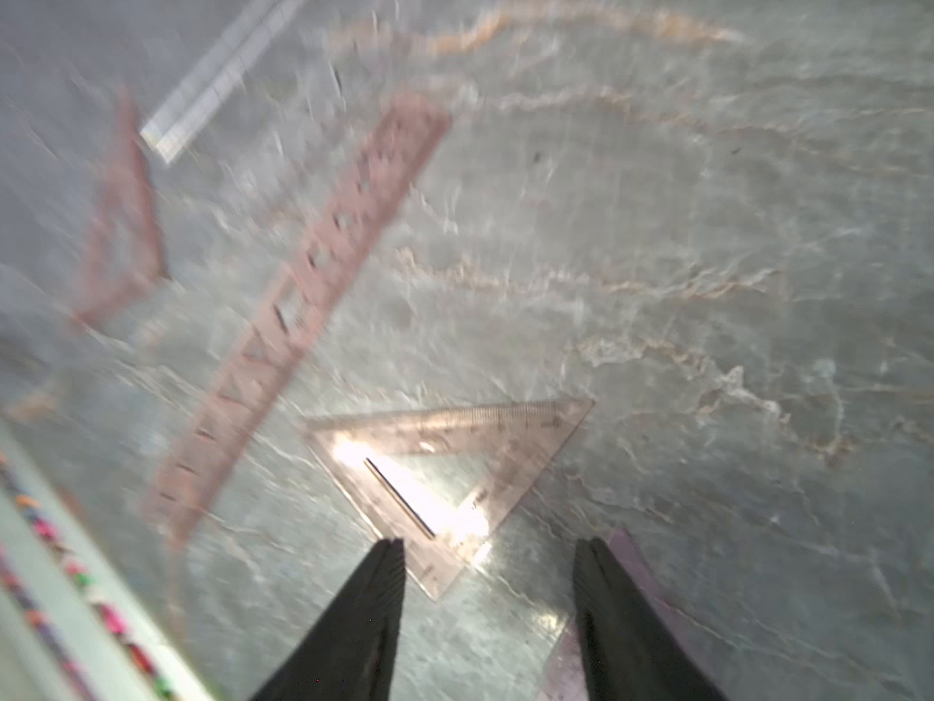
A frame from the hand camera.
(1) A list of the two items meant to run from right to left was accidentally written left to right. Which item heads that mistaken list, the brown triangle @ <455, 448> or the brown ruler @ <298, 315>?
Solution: the brown ruler
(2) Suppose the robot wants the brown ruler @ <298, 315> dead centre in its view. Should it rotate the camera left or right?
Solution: left
